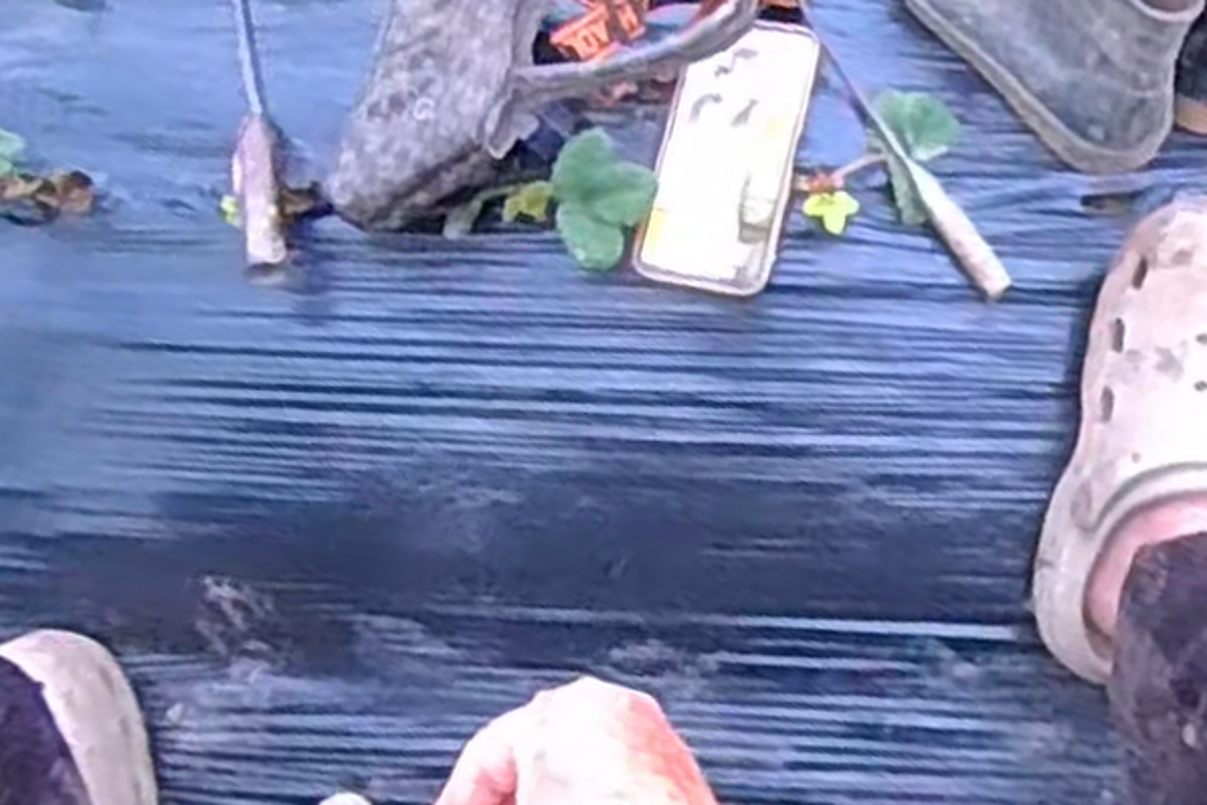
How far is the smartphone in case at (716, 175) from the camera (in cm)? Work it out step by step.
Edges: (759, 20), (697, 292)
Physical size ≈ 15.9 cm
Apparent size = sqrt((759 - 697)^2 + (292 - 20)^2) = 279 px
Focal length ≈ 1420 px
Distance = focal length * physical size / apparent size = 1420 * 15.9 / 279 = 80.9 cm
